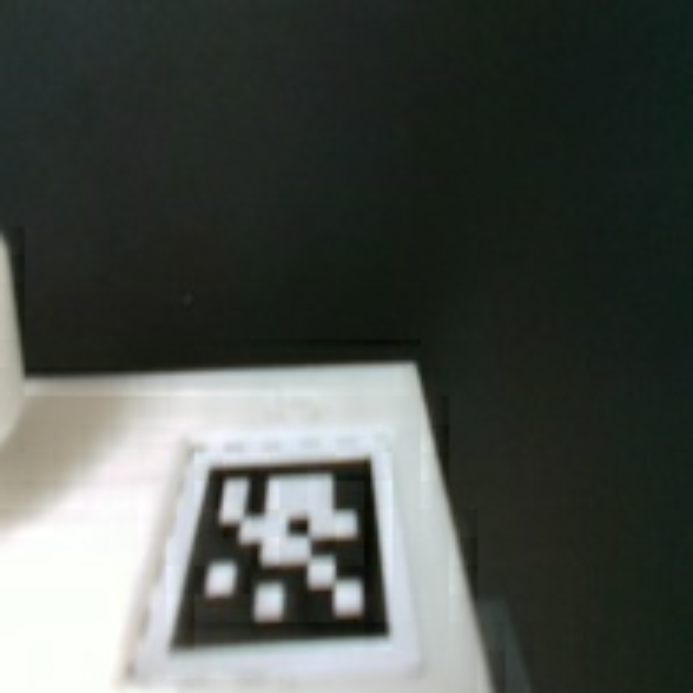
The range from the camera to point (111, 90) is 3.6 inches.
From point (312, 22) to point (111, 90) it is 1.3 inches.
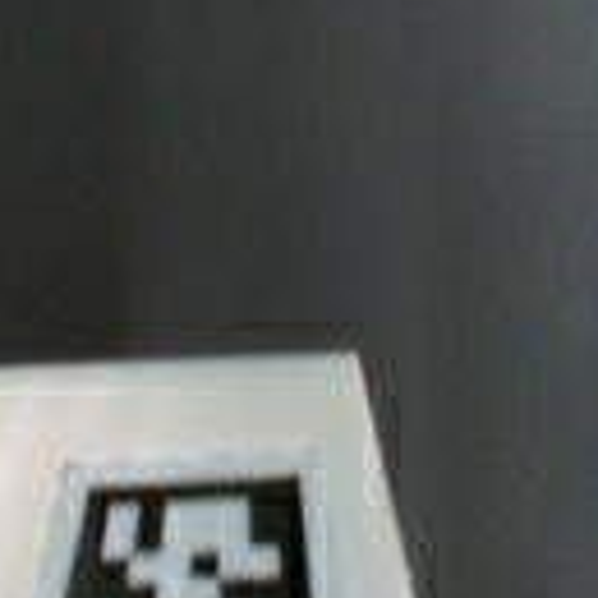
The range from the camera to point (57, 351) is 4.5 inches.
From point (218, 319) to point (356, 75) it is 1.2 inches.
